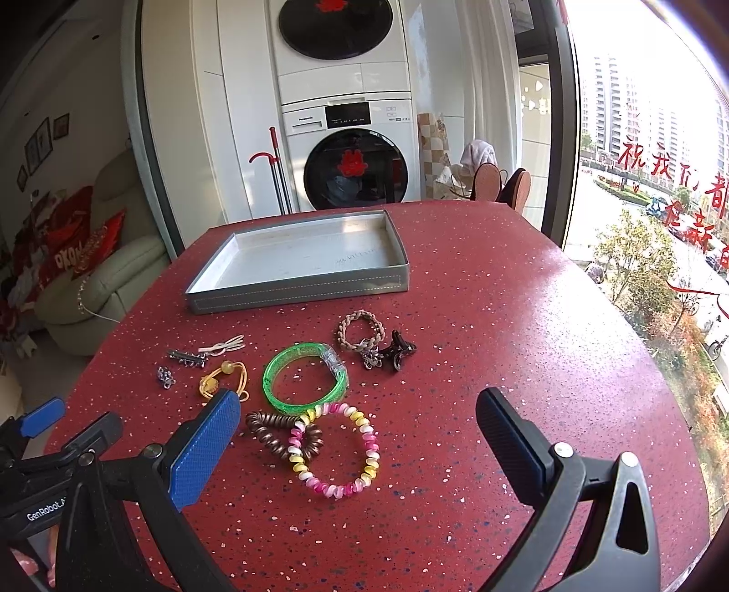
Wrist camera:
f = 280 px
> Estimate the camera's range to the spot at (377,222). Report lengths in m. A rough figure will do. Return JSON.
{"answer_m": 0.48}
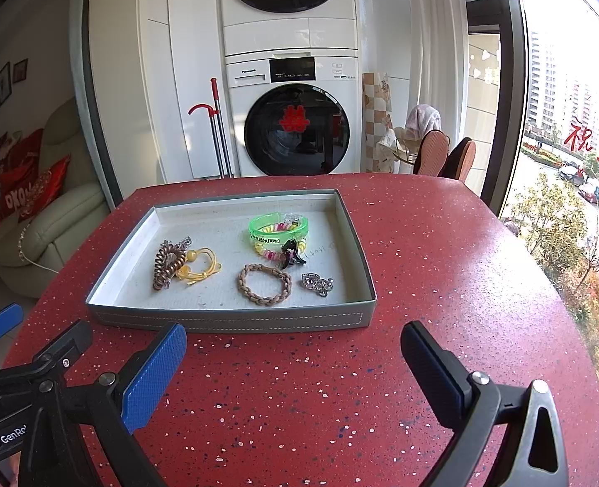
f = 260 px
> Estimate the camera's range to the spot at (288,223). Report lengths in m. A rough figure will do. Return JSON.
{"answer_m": 0.34}
